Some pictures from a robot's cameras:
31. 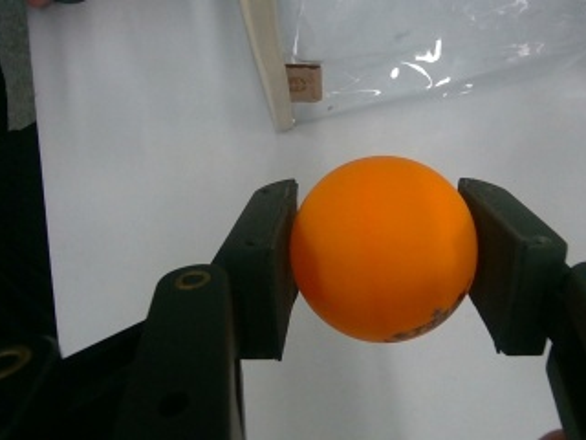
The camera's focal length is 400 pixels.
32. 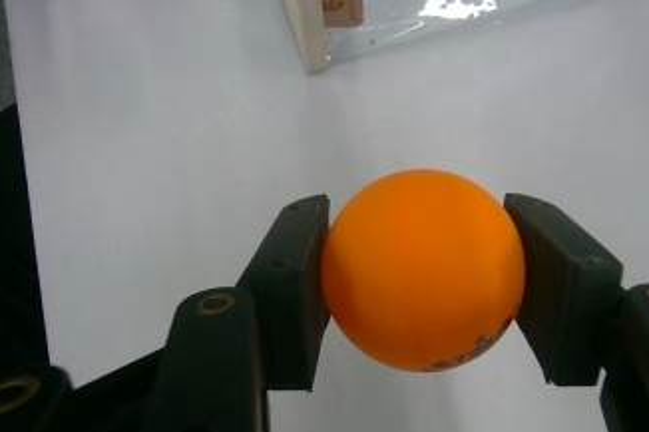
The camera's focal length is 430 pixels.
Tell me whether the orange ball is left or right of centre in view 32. Right.
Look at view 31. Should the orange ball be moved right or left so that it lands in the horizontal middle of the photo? Left.
